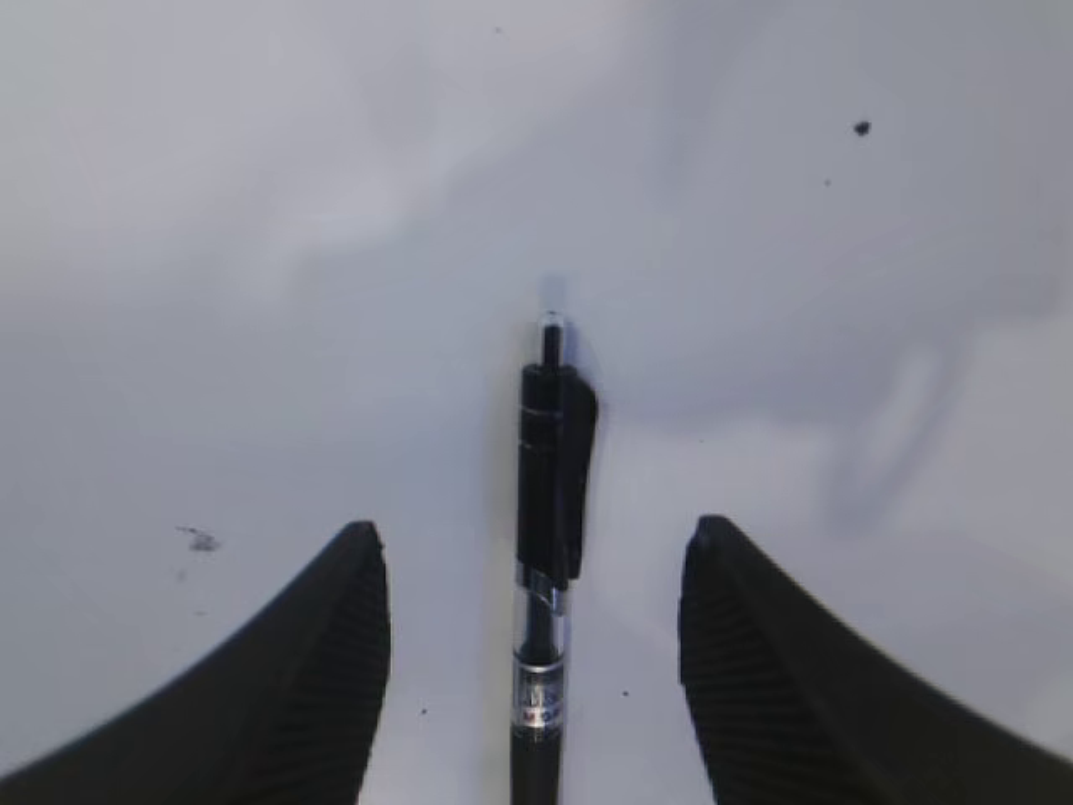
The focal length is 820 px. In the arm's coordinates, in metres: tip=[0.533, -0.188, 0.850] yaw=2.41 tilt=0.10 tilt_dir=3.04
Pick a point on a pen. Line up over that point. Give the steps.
Pen: pixel (550, 487)
Spot straight below the gripper: (505, 397)
Gap right in the image ~ 0.009 m
Gap up in the image ~ -0.016 m
Image right, in the arm's axes = (cos(yaw), sin(yaw)) = (cos(2.41), sin(2.41)) = (-0.744, 0.668)
Image up, in the arm's axes = (-sin(yaw), cos(yaw)) = (-0.668, -0.744)
Move = gap right * image right + gap up * image up = 0.009 * (-0.744, 0.668) + (-0.016) * (-0.668, -0.744) = (0.004, 0.018) m
Goal = tip + move = (0.533, -0.188) + (0.004, 0.018) = (0.537, -0.170) m
Distance to move = sqrt(0.004**2 + 0.018**2) = 0.018 m
Lined up already (within 0.02 m)? 0.018 < 0.02, so yes
